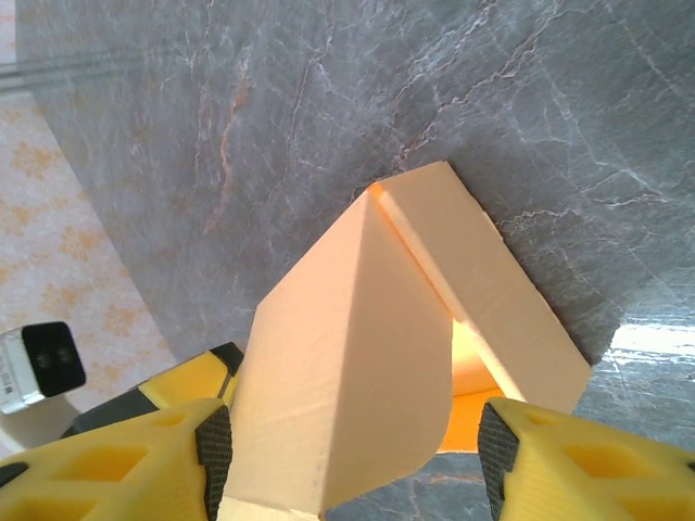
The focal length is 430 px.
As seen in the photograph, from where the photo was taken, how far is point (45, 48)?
470mm

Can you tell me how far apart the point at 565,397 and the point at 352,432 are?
84 millimetres

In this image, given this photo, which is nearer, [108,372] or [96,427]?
[96,427]

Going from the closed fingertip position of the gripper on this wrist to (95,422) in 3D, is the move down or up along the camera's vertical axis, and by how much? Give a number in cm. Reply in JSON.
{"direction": "down", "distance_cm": 4.2}

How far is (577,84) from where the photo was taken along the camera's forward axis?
0.416 ft

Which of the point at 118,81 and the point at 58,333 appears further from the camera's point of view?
the point at 118,81

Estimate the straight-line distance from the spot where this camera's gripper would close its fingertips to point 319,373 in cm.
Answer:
3.8

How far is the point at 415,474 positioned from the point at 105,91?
42.7 cm

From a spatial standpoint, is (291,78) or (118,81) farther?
(118,81)

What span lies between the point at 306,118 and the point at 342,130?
2.5 cm

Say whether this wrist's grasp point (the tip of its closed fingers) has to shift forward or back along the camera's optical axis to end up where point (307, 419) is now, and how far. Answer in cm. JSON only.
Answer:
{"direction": "forward", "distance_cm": 3.1}

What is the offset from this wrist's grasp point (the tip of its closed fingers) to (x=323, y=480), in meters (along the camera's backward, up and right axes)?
(-0.011, -0.020, -0.007)

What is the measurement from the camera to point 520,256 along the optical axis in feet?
0.543

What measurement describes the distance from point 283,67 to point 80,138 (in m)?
0.434

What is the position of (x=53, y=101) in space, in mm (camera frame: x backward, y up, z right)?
(-539, 199, -382)

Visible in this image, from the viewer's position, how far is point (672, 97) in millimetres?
113

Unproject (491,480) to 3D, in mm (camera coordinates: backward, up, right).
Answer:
(-87, -46, 29)

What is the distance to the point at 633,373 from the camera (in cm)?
15.4

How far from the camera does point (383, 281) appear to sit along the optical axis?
135 mm

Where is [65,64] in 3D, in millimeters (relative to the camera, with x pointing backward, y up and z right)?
(-445, 204, -303)

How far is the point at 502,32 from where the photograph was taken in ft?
0.443

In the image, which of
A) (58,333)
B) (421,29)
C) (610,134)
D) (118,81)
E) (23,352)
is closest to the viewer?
(610,134)

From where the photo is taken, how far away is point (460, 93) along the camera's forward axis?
0.505 feet

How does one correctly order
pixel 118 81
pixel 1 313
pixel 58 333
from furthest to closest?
pixel 1 313 → pixel 118 81 → pixel 58 333

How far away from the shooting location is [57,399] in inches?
9.49

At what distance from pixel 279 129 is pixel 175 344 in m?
0.503

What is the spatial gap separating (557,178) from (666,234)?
1.42 inches
